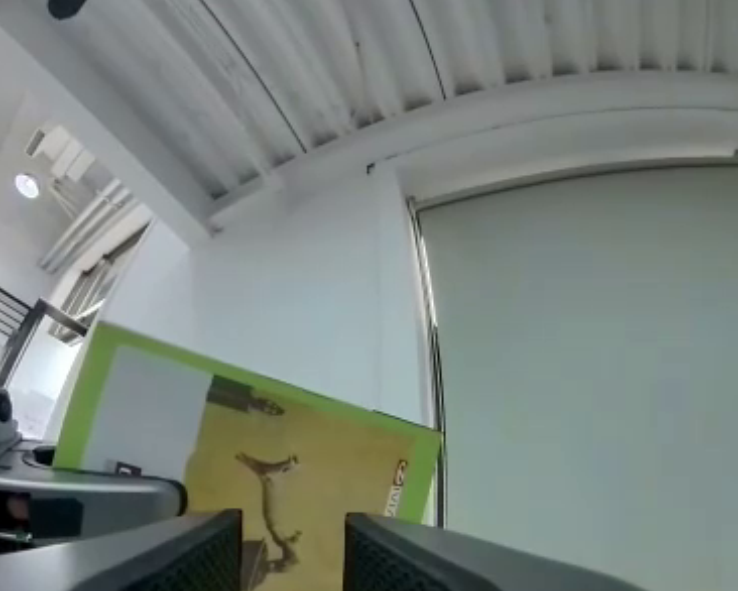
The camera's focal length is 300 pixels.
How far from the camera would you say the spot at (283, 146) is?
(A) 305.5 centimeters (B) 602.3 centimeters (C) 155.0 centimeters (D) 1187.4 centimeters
C
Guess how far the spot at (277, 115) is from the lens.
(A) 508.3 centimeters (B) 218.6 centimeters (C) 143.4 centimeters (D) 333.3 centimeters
C
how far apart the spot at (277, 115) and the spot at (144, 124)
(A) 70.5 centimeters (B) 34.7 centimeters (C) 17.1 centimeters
A
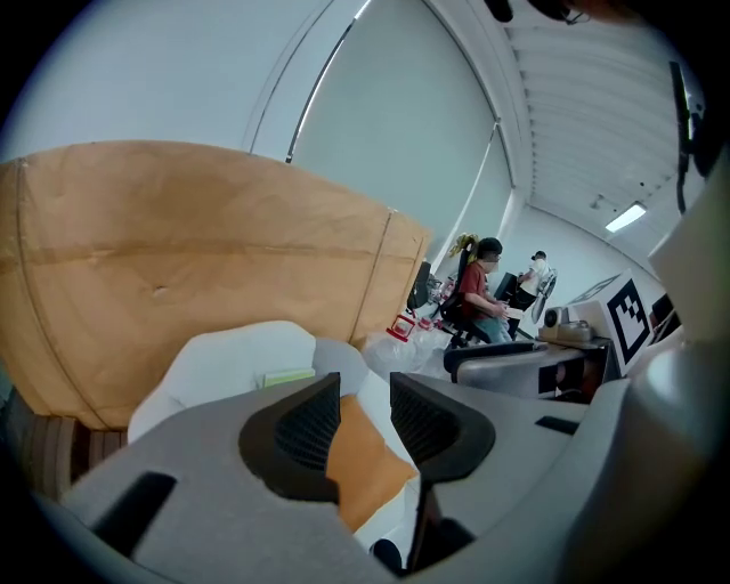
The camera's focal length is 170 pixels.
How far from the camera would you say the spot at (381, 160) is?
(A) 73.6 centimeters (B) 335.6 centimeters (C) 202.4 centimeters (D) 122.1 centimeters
A
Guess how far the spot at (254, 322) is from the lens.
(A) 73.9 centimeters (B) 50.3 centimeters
B
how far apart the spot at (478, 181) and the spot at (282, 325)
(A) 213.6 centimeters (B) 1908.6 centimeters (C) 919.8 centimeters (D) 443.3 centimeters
A
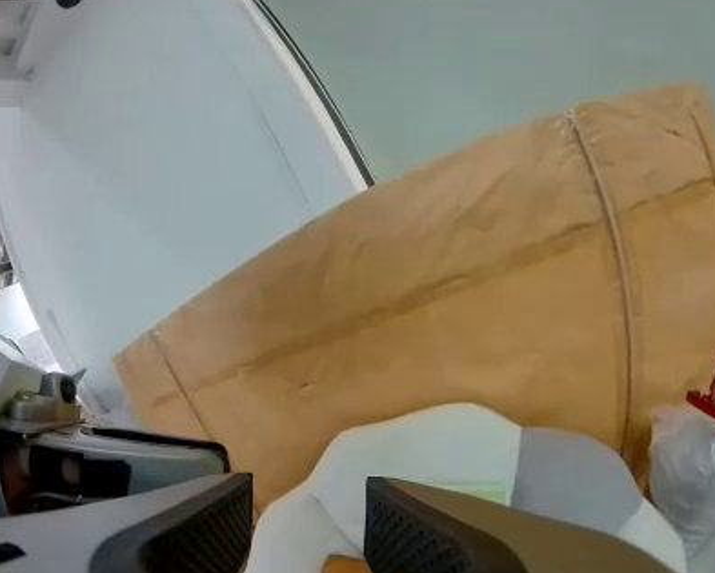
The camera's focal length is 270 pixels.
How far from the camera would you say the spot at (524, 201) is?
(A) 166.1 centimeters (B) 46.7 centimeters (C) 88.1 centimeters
B
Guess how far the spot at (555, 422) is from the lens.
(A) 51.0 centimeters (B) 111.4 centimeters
A
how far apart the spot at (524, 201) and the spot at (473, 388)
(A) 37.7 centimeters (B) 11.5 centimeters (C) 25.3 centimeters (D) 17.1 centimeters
A
